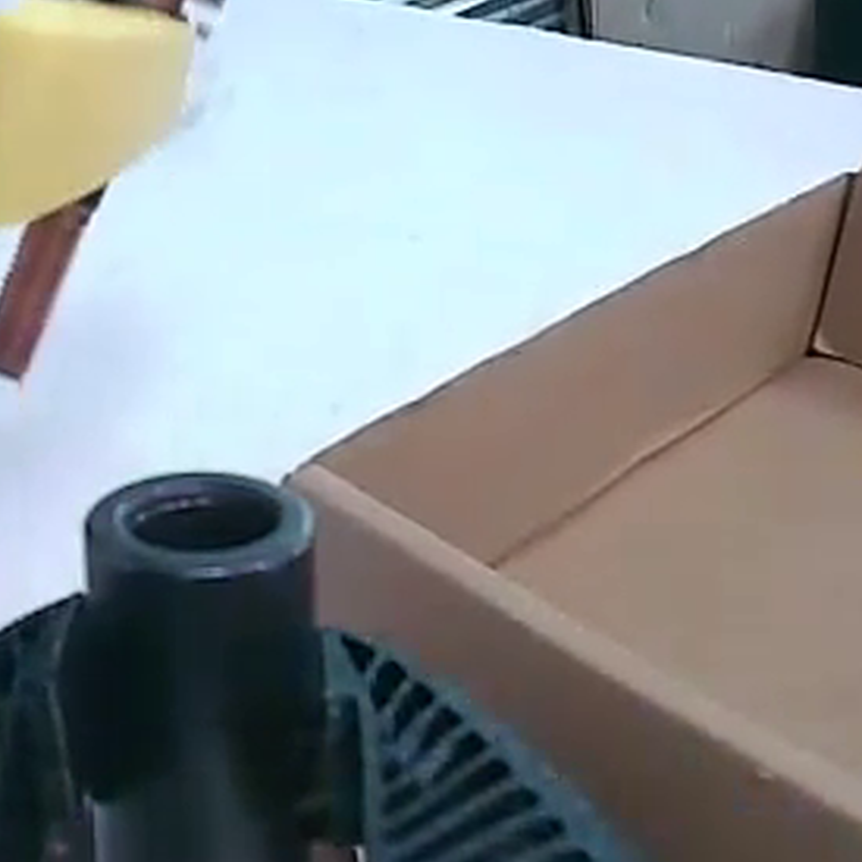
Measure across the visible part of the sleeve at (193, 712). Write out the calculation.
Physical size ≈ 2.2 cm
Edges: (58, 717), (327, 708)
Apparent size = √((327 - 58)² + (717 - 708)²) = 269 px
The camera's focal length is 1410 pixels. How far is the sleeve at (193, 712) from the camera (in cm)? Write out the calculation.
Depth = focal length · physical size / apparent size = 1410 · 2.2 / 269 = 11.5 cm
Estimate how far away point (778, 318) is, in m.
0.268
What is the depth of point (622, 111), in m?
0.427
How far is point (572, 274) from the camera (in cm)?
33.2
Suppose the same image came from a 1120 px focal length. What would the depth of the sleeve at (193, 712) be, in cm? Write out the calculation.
Depth = focal length · physical size / apparent size = 1120 · 2.2 / 269 = 9.2 cm
